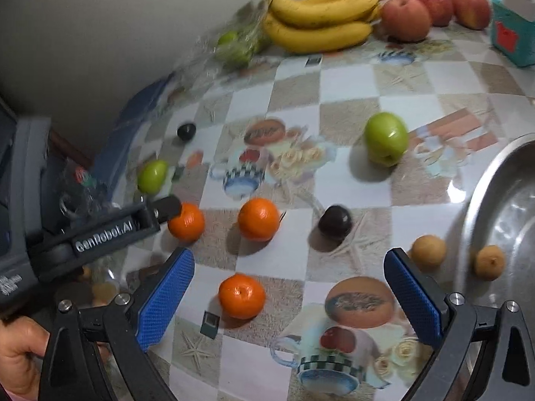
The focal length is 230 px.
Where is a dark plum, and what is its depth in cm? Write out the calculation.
Position in the image: (335, 221)
Edges: (326, 238), (346, 208)
Size in the image = √((346 − 326)² + (238 − 208)²) = 36 px
True size ≈ 2.8 cm
Distance from the camera = focal length × true size ÷ size in the image = 230 × 2.8 ÷ 36 = 17.9 cm
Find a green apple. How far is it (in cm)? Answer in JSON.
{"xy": [386, 138], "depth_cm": 16.6}
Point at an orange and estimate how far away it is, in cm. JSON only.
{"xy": [241, 296], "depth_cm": 15.8}
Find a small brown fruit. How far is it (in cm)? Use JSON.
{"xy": [428, 251], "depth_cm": 12.9}
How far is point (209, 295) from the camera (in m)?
0.197
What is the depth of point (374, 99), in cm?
22.7
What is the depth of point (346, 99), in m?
0.241
